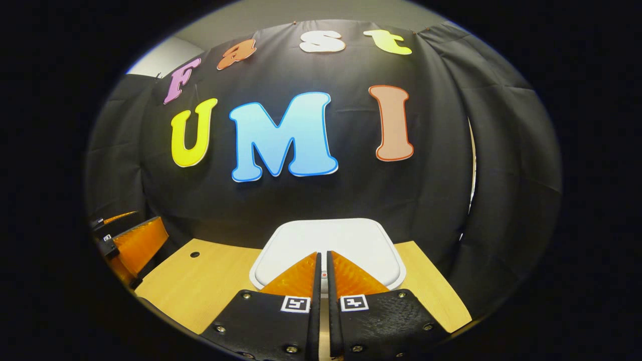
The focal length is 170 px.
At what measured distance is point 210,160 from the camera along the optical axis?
49.0cm

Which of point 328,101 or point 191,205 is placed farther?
point 191,205

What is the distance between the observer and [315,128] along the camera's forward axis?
1.404ft

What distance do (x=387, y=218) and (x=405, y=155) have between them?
0.881 feet

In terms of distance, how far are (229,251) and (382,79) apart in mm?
956

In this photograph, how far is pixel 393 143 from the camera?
0.456m

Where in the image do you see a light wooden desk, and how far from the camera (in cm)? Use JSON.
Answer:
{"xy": [210, 285], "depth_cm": 38.1}

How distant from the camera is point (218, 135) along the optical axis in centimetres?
45.6

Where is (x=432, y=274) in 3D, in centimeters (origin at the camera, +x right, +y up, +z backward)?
(40.1, -31.0, -41.1)

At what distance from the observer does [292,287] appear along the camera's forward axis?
8.6 cm

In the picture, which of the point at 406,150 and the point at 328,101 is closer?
the point at 328,101

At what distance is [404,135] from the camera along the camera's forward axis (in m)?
0.449

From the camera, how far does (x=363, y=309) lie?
5.7cm

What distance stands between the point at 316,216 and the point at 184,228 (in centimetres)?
72.1

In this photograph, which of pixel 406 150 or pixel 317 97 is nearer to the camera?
pixel 317 97

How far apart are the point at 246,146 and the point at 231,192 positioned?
0.194 metres

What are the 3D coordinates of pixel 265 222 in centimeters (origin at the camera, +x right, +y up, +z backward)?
(-18.7, -10.7, -56.3)

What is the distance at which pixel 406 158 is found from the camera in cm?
48.2
